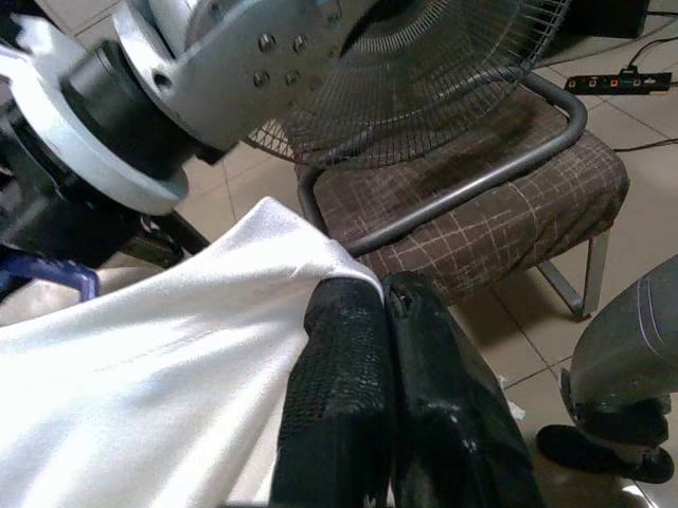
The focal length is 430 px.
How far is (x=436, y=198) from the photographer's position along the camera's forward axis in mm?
603

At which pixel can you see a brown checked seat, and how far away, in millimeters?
[477,202], 591 millimeters

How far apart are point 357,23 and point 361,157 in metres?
0.465

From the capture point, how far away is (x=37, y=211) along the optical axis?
0.464 feet

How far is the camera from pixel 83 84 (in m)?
0.135

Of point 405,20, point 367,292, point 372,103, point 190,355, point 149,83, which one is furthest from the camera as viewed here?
point 372,103

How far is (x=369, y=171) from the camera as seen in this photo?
2.310ft

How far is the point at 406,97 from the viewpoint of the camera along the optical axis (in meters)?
0.540

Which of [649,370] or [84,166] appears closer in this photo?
[84,166]

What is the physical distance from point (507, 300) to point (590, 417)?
479 mm

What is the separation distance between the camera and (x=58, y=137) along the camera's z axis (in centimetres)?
13.0

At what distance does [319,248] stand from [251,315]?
0.027 meters

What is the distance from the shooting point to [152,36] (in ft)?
0.416

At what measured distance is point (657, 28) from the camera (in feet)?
3.837

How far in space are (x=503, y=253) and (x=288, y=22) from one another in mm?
530

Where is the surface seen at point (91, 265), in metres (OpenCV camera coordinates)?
(-0.090, 0.001, 0.153)

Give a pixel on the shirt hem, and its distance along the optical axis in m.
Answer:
(211, 350), 0.106 m

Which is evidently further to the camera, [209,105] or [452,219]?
[452,219]

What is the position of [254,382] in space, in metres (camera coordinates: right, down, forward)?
(-0.022, 0.030, 0.106)
